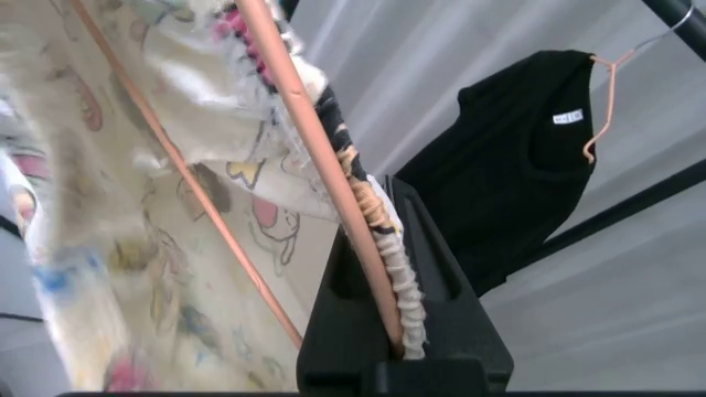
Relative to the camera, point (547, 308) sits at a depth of 44.7 inches.
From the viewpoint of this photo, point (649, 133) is 33.1 inches away.
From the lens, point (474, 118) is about 27.0 inches away.
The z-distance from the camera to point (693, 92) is 30.2 inches.
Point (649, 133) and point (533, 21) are 16.0 inches apart.
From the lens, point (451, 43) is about 44.9 inches away.
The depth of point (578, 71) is 20.5 inches.
